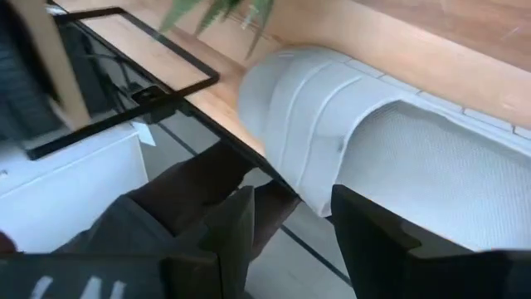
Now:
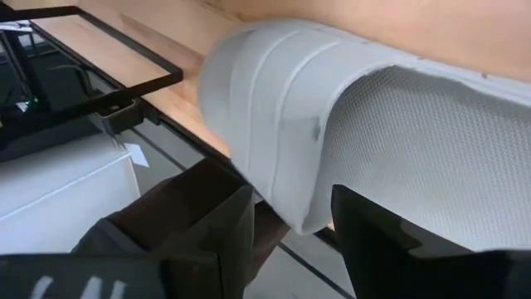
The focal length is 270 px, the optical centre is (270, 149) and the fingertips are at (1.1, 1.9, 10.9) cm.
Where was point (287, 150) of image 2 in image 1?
[316, 157]
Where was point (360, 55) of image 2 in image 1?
[375, 90]
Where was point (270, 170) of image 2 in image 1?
[300, 169]
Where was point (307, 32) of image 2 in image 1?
[336, 65]
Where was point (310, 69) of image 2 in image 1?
[339, 99]
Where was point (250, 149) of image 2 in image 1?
[284, 151]
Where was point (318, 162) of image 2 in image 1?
[339, 167]
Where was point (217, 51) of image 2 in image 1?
[258, 69]
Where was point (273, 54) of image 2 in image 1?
[309, 82]
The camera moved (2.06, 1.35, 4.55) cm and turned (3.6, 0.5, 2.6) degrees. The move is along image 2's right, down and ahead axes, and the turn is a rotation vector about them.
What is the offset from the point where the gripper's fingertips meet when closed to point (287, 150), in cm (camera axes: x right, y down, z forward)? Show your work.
Match in image 1: (316, 157)
Lens distortion: small
Without the rotation = (316, 157) rotated by (-3.6, -0.5, -2.6) degrees = (314, 172)
Disparity in x = 314 − 287 = 27 px
Pixels from centre = 314 − 270 = 44 px
Depth = (focal length × move right − pixels from centre × move ahead) / disparity = (270 × 2.06 − 44 × 4.55) / 27 = (556.2 − 200.2) / 27 = 356 / 27 = 13.2 cm
Right of the camera = (x − centre x) × depth / focal length = (287 − 270) × 13.2 / 270 = 0.8 cm
Down from the camera = (y − centre y) × depth / focal length = (150 − 149) × 13.2 / 270 = 0.0 cm
From the fingertips = (right, down, depth) − fingertips = (0.8, 0.0, 13.2) − (1.1, 1.9, 10.9) = (-0.3, -1.9, 2.3) cm
Is that point where the fingertips would close? no
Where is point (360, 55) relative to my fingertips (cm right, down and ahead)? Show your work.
Match in image 1: (375, 90)
Lens distortion: small
Without the rotation = (375, 90) rotated by (-3.6, -0.5, -2.6) degrees = (369, 103)
Disparity in y = 103 − 55 = 48 px
Pixels from centre = 103 − 149 = -46 px
Depth = (focal length × move down − pixels from centre × move ahead) / disparity = (270 × 1.35 − (-46) × 4.55) / 48 = (364.5 − (-209.3)) / 48 = 573.8 / 48 = 12.0 cm
Right of the camera = (x − centre x) × depth / focal length = (360 − 270) × 12.0 / 270 = 4.0 cm
Down from the camera = (y − centre y) × depth / focal length = (55 − 149) × 12.0 / 270 = -4.2 cm
From the fingertips = (right, down, depth) − fingertips = (4.0, -4.2, 12.0) − (1.1, 1.9, 10.9) = (2.9, -6.1, 1.1) cm
Is that point where the fingertips would close? no
